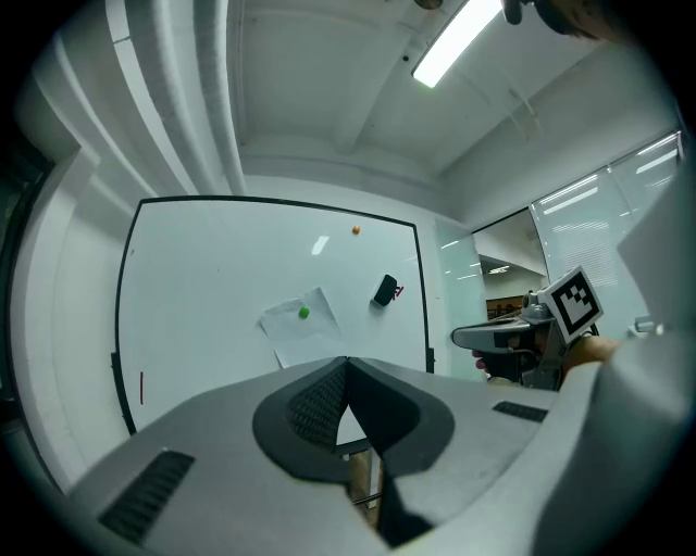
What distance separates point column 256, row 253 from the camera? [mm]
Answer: 478 millimetres, roughly.
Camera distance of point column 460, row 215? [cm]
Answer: Maybe 226.1 centimetres.
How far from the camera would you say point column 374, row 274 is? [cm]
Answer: Depth: 61.3 centimetres.
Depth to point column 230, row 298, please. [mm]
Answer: It's about 427 millimetres away.
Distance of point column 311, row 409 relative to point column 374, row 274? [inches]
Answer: Best guess: 22.3 inches.
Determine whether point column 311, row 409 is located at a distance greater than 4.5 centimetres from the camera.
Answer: yes
